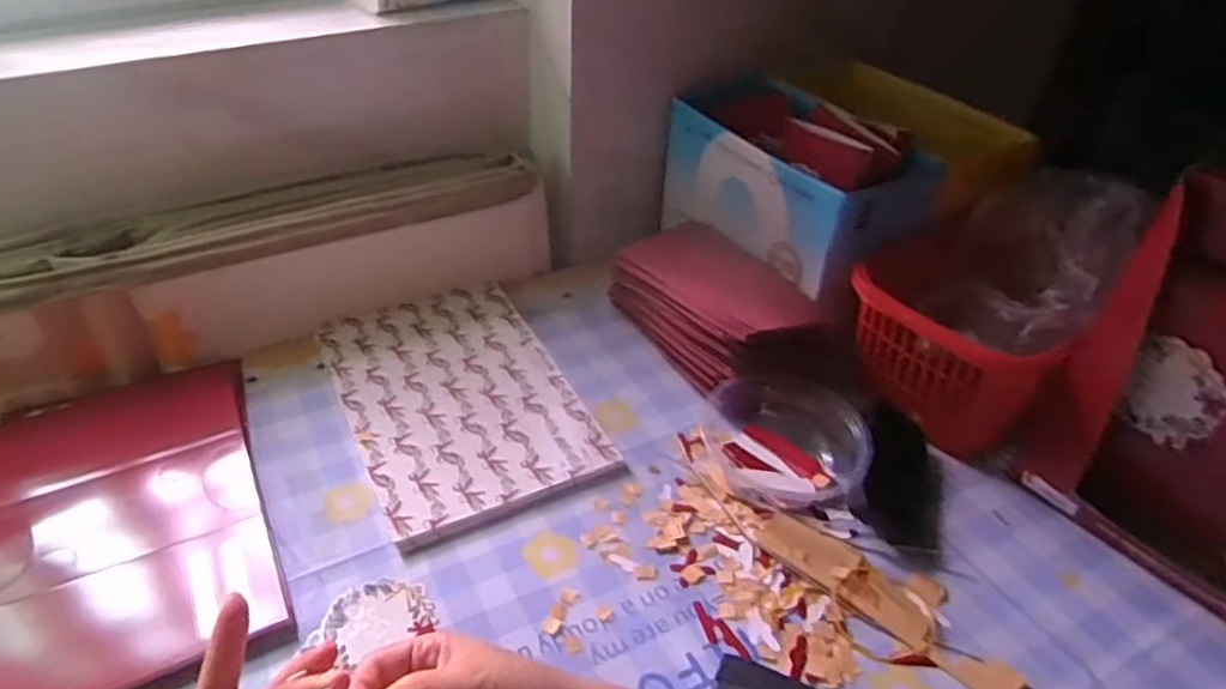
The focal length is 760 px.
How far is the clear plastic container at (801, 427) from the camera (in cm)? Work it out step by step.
Edge pixels: (721, 457), (872, 456)
Physical size ~ 11.0 cm
Size in pixels = sqrt((872 - 721)**2 + (457 - 456)**2) = 151 px
Distance from the camera = focal length * physical size / size in pixels = 760 * 11.0 / 151 = 55.4 cm
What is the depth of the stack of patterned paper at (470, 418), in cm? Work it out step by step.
Edge pixels: (365, 472), (576, 389)
Physical size ~ 18.5 cm
Size in pixels = sqrt((576 - 365)**2 + (472 - 389)**2) = 227 px
Distance from the camera = focal length * physical size / size in pixels = 760 * 18.5 / 227 = 61.9 cm
